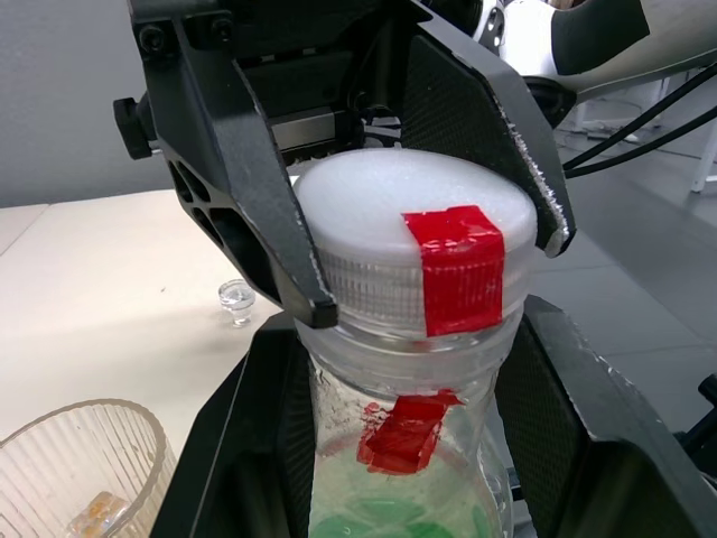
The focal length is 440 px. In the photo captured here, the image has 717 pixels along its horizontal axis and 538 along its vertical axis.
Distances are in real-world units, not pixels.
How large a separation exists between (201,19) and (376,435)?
8.3cm

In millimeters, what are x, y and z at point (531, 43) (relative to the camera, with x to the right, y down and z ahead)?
(96, -126, 242)

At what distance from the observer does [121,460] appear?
0.640ft

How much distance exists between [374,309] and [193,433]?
0.031 metres

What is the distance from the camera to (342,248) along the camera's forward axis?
57 mm

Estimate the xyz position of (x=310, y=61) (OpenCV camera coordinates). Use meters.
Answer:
(-0.012, -0.050, 0.104)

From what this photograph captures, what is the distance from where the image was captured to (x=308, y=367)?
68 millimetres

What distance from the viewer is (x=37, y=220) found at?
1.788 ft

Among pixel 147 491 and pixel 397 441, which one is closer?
pixel 397 441

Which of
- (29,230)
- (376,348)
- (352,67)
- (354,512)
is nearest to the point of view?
(376,348)

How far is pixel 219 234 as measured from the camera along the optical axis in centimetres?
7.6

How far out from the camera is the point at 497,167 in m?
0.072

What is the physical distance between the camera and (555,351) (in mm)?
62

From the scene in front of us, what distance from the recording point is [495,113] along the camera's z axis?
2.78 inches

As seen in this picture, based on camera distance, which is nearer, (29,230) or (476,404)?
(476,404)

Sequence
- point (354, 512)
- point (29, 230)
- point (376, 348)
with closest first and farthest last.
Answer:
point (376, 348) < point (354, 512) < point (29, 230)

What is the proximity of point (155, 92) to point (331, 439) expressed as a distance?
7.0cm

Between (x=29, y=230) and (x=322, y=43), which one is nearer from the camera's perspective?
(x=322, y=43)

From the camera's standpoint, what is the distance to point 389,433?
0.069m

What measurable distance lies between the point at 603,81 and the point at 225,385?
0.902 ft

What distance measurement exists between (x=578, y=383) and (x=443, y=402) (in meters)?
0.019

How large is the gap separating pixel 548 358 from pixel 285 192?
4.3 cm

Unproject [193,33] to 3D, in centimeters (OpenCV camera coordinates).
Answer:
(-3.2, -4.6, 8.4)
